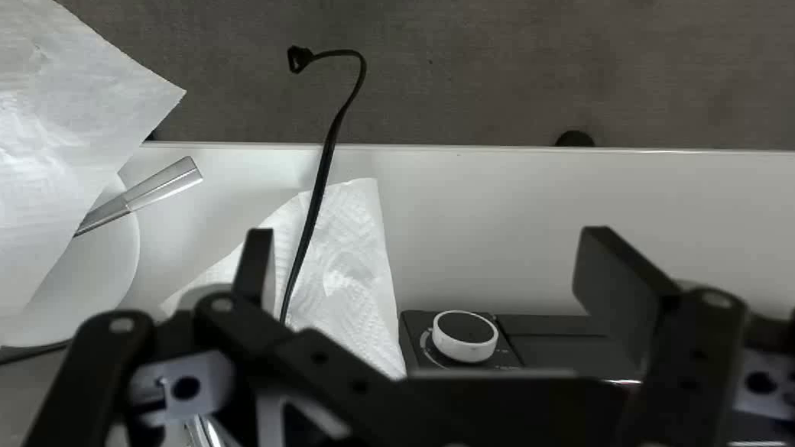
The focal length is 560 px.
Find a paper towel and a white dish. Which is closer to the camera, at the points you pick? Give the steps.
Paper towel: at (12, 108), depth ≈ 33.1 cm
White dish: at (83, 288), depth ≈ 41.0 cm
Compare the depths: 33.1 < 41.0
Closer to the camera: paper towel
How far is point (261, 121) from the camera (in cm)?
120.0
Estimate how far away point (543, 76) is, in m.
1.219
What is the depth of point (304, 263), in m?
0.420
